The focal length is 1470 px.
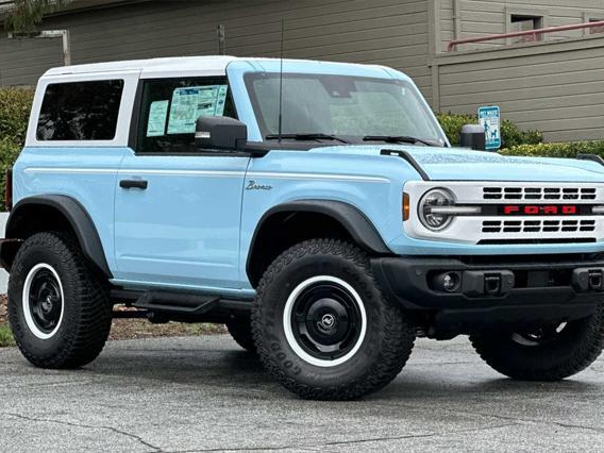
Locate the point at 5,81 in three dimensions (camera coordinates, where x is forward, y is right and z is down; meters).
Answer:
(30.35, -6.10, -2.99)

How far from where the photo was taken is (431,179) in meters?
7.84

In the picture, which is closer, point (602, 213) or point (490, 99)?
point (602, 213)

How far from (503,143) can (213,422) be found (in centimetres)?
1342

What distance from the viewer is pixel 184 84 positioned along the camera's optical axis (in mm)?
9381

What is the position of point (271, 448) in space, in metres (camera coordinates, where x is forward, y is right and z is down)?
(6.70, -0.14, 1.01)

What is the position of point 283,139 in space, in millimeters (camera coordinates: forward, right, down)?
(8837, -112, -521)

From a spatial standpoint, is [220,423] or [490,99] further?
[490,99]

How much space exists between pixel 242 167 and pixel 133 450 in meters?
2.47

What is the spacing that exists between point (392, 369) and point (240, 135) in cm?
164

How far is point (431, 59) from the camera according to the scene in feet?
73.1

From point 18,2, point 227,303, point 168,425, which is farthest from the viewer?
point 18,2

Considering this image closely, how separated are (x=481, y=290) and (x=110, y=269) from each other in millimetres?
2802

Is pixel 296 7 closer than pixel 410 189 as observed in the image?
No

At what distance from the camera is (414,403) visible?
27.0 ft

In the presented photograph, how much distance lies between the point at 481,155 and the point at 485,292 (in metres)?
1.06

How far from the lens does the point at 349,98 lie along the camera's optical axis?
933 centimetres

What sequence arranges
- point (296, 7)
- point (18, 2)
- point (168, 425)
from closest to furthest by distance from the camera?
point (168, 425)
point (18, 2)
point (296, 7)

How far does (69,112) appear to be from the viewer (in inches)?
399

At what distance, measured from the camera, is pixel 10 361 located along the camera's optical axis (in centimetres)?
1049

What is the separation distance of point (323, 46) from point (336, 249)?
53.8 feet

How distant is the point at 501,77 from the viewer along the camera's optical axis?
21228 mm

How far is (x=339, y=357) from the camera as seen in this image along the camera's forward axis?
8178mm
